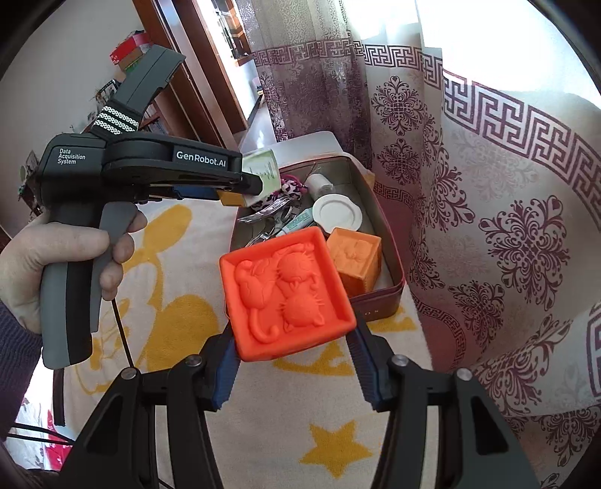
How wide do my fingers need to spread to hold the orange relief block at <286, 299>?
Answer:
It's about 2.0in across.
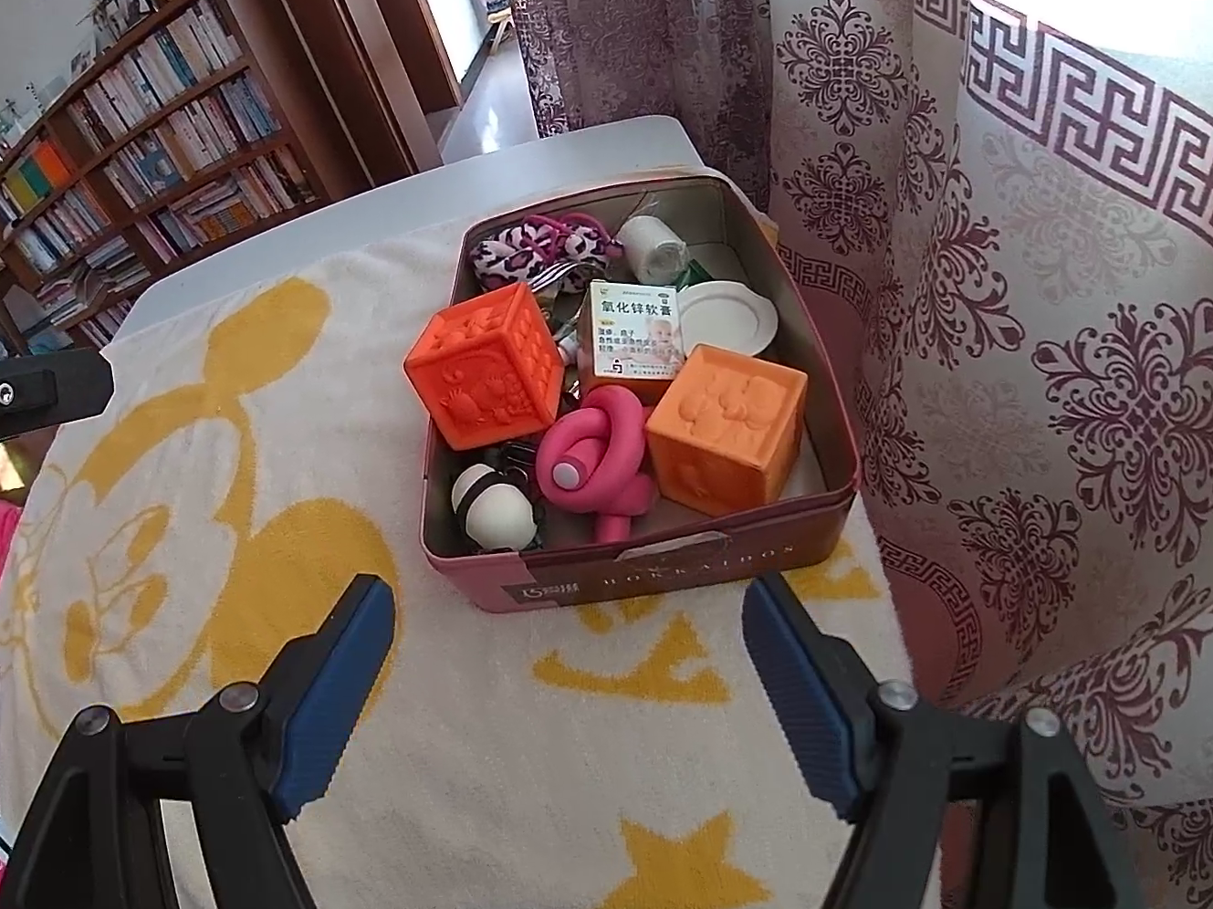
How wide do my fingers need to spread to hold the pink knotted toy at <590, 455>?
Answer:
It's about 2.2in across.
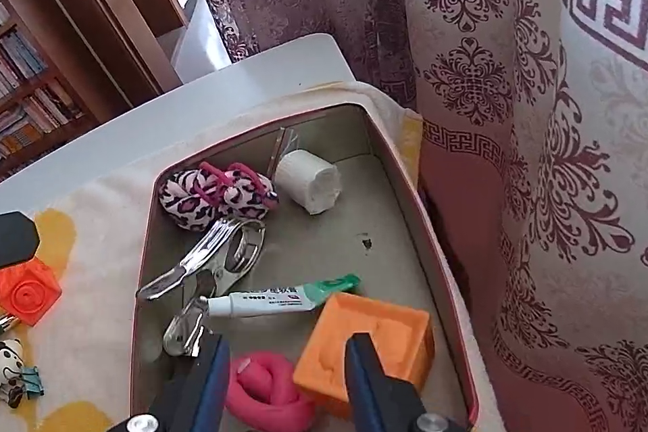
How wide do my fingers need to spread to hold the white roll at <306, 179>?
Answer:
It's about 1.4in across.
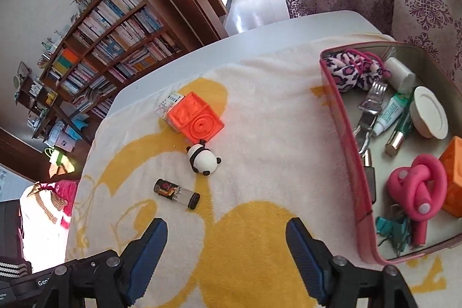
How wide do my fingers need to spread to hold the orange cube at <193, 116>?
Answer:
It's about 2.0in across.
